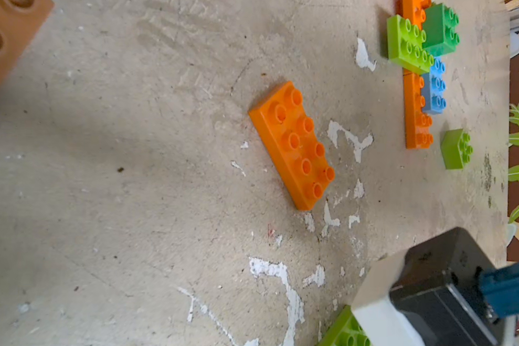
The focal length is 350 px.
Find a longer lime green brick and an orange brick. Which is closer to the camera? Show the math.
Longer lime green brick: at (405, 38), depth ≈ 28.8 cm
Orange brick: at (283, 124), depth ≈ 19.0 cm
Depths: 19.0 < 28.8
Closer to the camera: orange brick
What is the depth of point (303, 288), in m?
0.218
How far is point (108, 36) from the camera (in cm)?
13.3
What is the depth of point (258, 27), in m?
0.192
